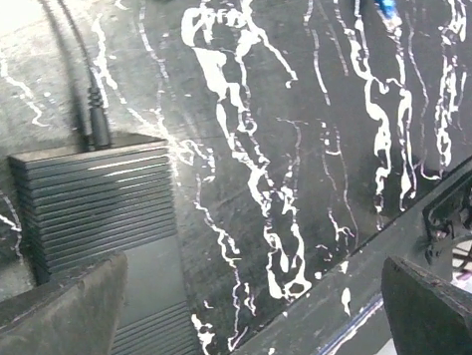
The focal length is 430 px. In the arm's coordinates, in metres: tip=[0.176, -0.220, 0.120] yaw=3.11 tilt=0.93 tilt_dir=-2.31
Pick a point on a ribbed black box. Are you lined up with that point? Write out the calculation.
Ribbed black box: at (95, 195)
Where the gripper would land if lowered vertically: (141, 217)
Gap right in the picture ≈ -0.022 m
Gap up in the picture ≈ 0.013 m
Picture right, in the arm's axes = (cos(yaw), sin(yaw)) = (cos(3.11), sin(3.11)) = (-1.000, 0.032)
Picture up, in the arm's axes = (-sin(yaw), cos(yaw)) = (-0.032, -1.000)
Move = gap right * picture right + gap up * picture up = -0.022 * (-1.000, 0.032) + 0.013 * (-0.032, -1.000) = (0.022, -0.014) m
Target = tip + move = (0.176, -0.220) + (0.022, -0.014) = (0.198, -0.234) m
Distance to move = sqrt(0.022^2 + (-0.014)^2) = 0.026 m
Lined up (within 0.02 m)? 0.026 >= 0.02, so no
